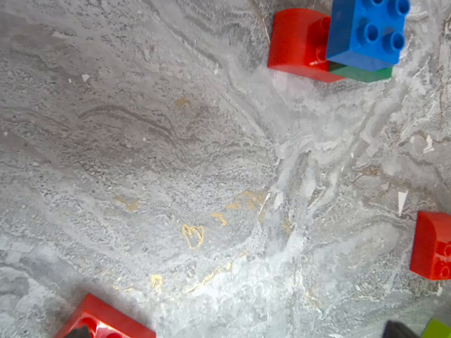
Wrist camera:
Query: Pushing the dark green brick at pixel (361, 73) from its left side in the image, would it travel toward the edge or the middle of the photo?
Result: the edge
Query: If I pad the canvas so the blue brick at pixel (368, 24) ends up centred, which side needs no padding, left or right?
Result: left
